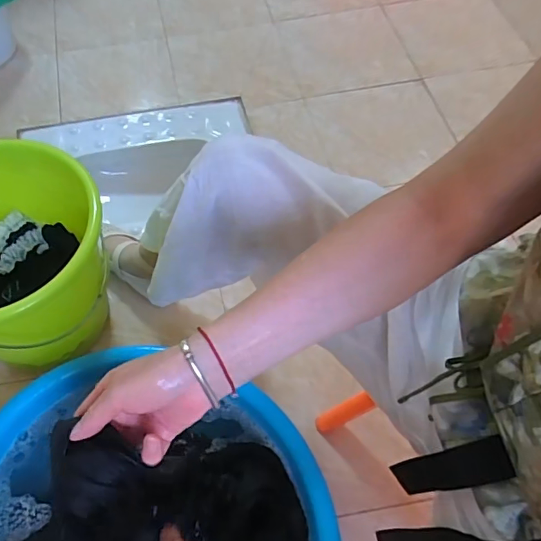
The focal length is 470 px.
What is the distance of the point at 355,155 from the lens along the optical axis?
3.776 feet

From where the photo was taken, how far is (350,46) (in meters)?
1.30

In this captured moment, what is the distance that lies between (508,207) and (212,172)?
0.926ft

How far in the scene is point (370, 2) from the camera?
1424mm

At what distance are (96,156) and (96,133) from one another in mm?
63

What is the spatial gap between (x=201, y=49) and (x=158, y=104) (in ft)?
0.74

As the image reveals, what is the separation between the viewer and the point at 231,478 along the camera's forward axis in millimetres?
600

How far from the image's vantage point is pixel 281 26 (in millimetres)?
1336

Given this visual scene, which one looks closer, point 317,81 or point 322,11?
point 317,81

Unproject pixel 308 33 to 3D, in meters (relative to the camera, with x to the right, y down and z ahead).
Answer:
(0.087, -0.640, 1.318)

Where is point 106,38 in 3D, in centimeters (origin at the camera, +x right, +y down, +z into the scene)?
(-44.3, -61.6, 120.0)

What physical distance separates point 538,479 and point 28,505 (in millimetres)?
586

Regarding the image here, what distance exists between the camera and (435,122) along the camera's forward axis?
4.059 ft

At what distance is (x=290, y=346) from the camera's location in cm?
37.7

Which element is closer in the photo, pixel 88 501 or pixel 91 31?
pixel 88 501

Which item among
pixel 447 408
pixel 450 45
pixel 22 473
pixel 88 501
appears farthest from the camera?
pixel 450 45

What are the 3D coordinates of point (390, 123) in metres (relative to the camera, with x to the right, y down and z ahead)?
(0.275, -0.358, 1.230)

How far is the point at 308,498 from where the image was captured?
62.8cm

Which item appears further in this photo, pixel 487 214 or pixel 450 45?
pixel 450 45

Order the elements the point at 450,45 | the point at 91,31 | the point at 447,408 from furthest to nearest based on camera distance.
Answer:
1. the point at 450,45
2. the point at 91,31
3. the point at 447,408

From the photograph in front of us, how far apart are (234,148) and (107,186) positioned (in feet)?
2.37

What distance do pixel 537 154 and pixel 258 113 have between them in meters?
0.94

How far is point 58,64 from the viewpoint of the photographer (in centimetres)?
114.1
